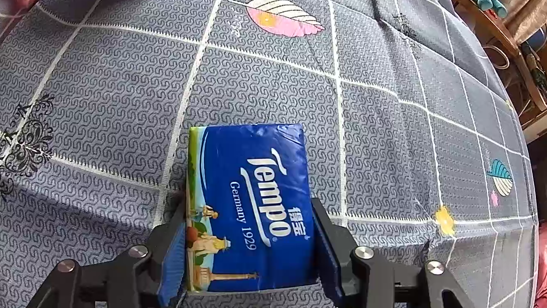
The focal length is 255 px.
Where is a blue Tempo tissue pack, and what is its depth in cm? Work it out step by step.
Position in the image: (251, 206)
Edge pixels: (187, 210), (311, 206)
Span in the image = √((311 - 187)² + (210 - 206)²) = 124 px
Actual span ≈ 5.1 cm
Distance from the camera = focal length · actual span / span in the image = 255 · 5.1 / 124 = 10.5 cm
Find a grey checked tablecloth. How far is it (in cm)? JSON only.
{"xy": [297, 61], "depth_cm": 18.4}
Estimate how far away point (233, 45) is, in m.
0.177
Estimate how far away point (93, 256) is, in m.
0.100
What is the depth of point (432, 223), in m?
0.148
